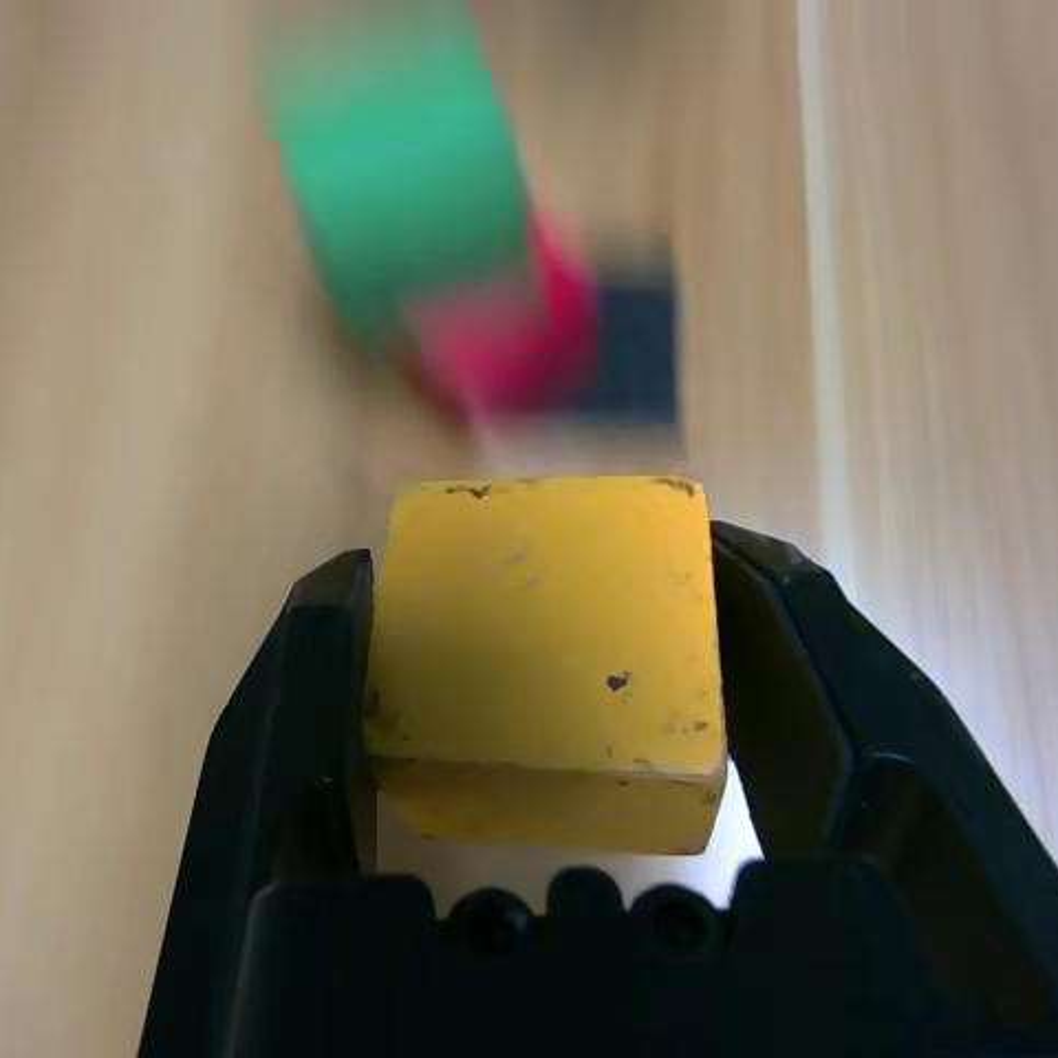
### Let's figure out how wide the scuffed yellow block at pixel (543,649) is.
3.9 cm

